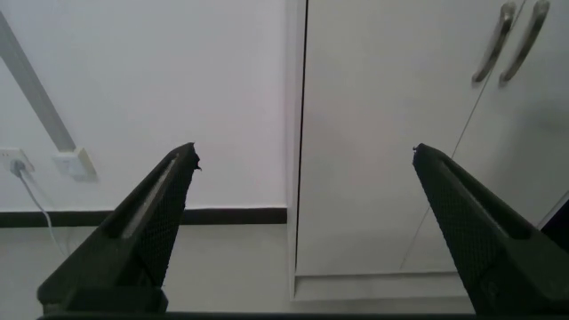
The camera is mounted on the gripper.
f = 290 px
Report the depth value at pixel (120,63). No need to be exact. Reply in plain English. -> The camera sees pixel (120,63) at a depth of 25 in.
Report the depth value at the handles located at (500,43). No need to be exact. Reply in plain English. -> The camera sees the handles located at (500,43) at a depth of 14 in.
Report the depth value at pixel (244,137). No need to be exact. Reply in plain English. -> The camera sees pixel (244,137) at a depth of 30 in.
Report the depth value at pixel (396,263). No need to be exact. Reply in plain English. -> The camera sees pixel (396,263) at a depth of 27 in.
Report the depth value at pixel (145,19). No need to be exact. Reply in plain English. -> The camera sees pixel (145,19) at a depth of 23 in.
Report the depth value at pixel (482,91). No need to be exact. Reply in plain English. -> The camera sees pixel (482,91) at a depth of 16 in.
